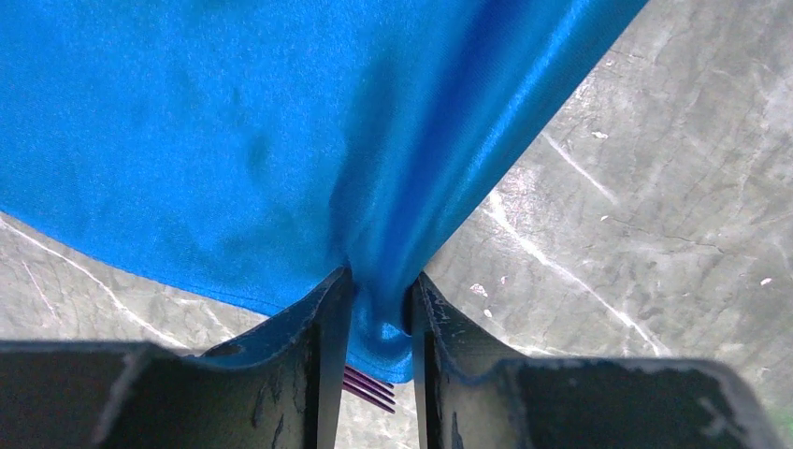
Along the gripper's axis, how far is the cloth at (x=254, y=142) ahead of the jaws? 1.9cm
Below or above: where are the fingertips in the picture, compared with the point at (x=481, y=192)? Below
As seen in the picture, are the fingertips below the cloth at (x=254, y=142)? Yes
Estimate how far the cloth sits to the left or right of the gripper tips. Left: 3.8cm
